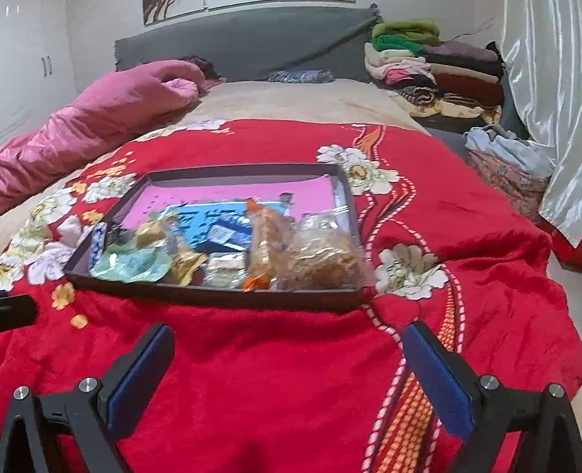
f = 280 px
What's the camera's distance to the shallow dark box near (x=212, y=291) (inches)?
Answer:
Estimated at 8.0 inches.
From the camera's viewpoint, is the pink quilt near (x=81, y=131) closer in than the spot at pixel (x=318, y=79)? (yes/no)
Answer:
yes
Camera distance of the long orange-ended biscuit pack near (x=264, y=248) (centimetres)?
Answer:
Estimated at 21.1 centimetres.
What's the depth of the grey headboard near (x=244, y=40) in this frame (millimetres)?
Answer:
I'd say 1665 millimetres.
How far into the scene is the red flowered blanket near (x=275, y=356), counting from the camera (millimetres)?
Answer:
Roughly 189 millimetres from the viewpoint.
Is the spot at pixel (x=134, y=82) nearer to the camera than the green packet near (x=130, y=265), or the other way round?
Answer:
The green packet near (x=130, y=265) sits closer.
